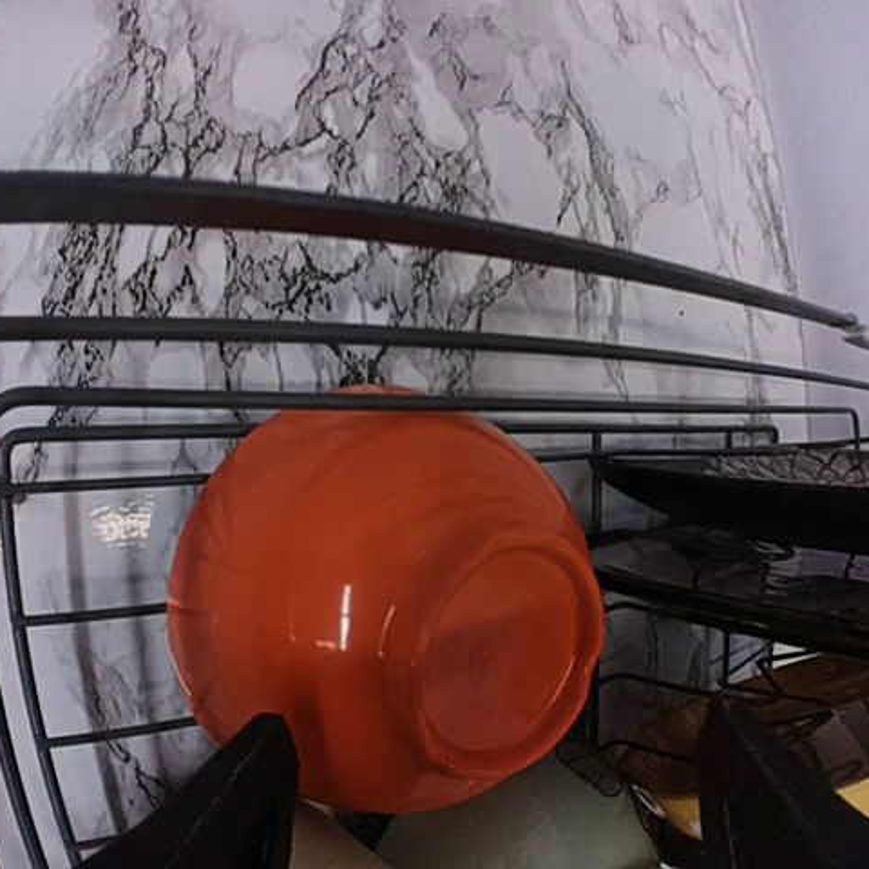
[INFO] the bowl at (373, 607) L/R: Left.
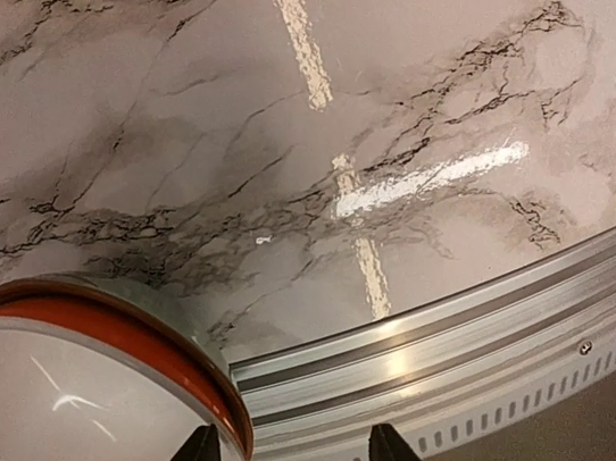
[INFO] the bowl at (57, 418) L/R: Left.
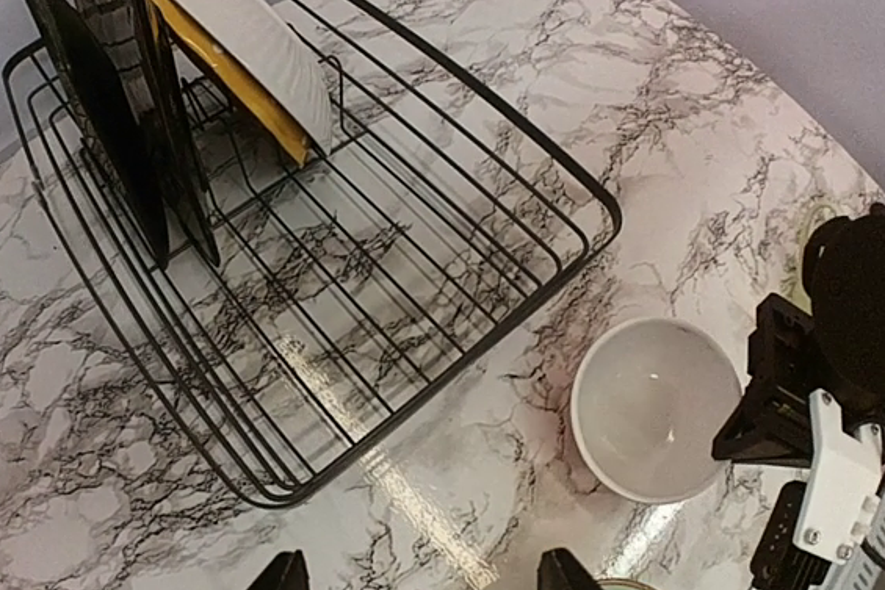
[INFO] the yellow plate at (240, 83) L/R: Left.
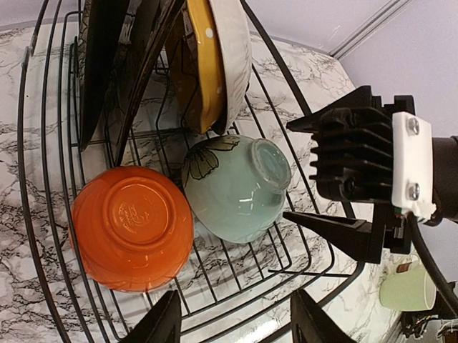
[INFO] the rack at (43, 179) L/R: Left.
